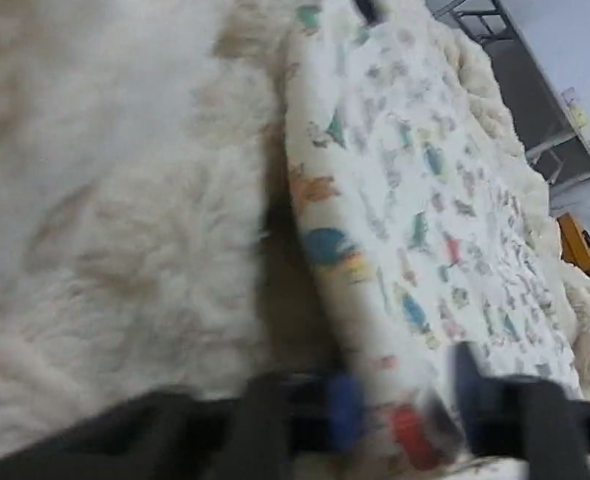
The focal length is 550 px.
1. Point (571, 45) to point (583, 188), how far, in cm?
75.9 centimeters
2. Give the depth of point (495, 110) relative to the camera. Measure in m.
1.359 meters
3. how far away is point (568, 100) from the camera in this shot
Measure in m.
2.178 meters
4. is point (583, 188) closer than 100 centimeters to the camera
no
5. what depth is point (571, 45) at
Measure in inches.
89.0 inches
